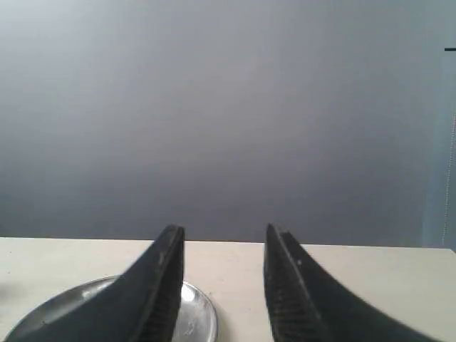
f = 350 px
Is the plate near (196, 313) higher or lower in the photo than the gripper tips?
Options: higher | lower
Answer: lower
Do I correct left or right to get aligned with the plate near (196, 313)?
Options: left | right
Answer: left
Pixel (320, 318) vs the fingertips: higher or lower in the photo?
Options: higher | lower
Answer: lower
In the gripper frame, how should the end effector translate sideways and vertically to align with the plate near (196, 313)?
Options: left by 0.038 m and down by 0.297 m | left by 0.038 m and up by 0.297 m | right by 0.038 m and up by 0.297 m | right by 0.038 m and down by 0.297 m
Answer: left by 0.038 m and down by 0.297 m
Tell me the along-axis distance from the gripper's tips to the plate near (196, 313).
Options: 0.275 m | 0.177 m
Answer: 0.275 m
